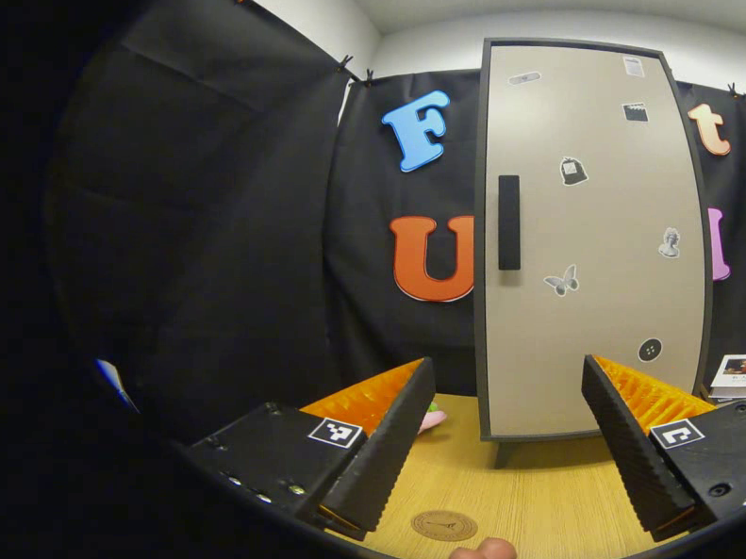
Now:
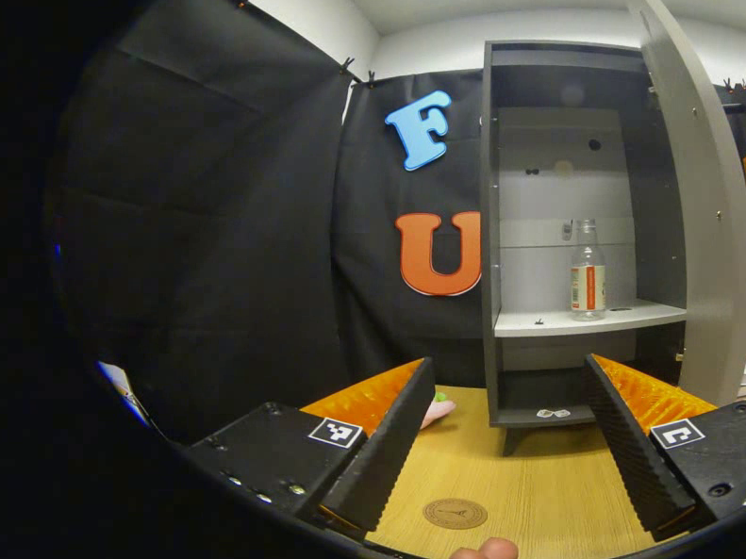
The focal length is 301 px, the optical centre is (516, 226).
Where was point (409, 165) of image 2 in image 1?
[405, 166]
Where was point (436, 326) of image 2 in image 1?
[428, 332]
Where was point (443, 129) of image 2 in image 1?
[441, 130]
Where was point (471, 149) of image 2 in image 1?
[468, 151]
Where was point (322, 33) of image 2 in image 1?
[321, 30]
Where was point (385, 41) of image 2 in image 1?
[385, 40]
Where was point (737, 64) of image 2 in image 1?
[742, 69]
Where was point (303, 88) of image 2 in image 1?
[299, 85]
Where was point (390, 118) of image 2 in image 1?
[387, 117]
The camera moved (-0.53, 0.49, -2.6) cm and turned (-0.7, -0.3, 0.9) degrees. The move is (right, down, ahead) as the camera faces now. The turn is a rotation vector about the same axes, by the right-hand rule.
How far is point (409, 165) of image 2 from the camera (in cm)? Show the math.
Match in image 1: (405, 166)
Lens distortion: too large to triangulate
Estimated depth: about 101.2 cm
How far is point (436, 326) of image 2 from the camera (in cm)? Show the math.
Match in image 1: (428, 332)
Lens distortion: too large to triangulate
Estimated depth: about 87.7 cm
